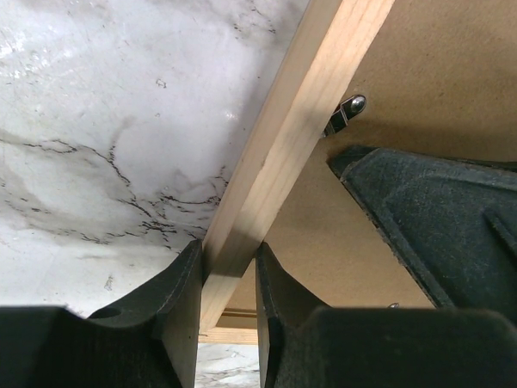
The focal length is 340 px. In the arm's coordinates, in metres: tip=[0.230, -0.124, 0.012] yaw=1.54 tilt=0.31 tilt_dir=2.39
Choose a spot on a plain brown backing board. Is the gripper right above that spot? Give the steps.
Plain brown backing board: pixel (435, 76)
Where the gripper would land: (229, 249)
Gap right in the image ≈ 0.074 m
Gap up in the image ≈ 0.071 m
Image right, in the arm's axes = (cos(yaw), sin(yaw)) = (cos(1.54), sin(1.54)) = (0.031, 1.000)
Image up, in the arm's axes = (-sin(yaw), cos(yaw)) = (-1.000, 0.031)
Move = gap right · image right + gap up · image up = 0.074 · (0.031, 1.000) + 0.071 · (-1.000, 0.031) = (-0.069, 0.076) m
Target = tip + move = (0.230, -0.124) + (-0.069, 0.076) = (0.161, -0.048) m
Length of the move = √((-0.069)² + 0.076²) = 0.103 m
Lined up (within 0.02 m)? 0.103 ≥ 0.02, so no
